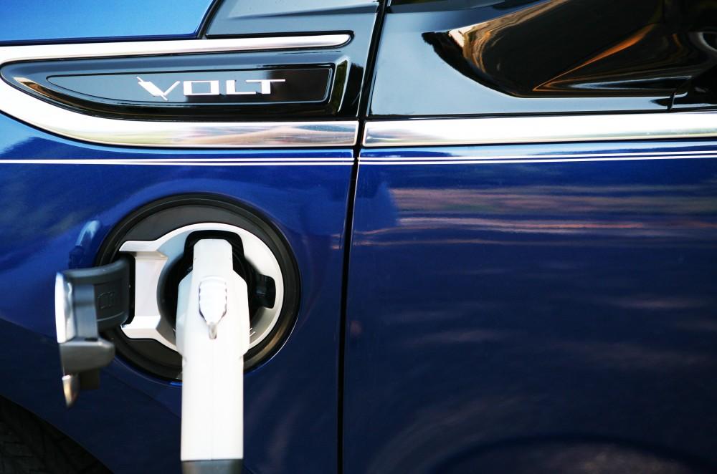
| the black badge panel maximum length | 24 cm. |
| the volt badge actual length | 12 cm. |
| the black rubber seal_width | 17 cm. |
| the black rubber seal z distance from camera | 104 cm. |
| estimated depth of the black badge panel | 103 cm. |
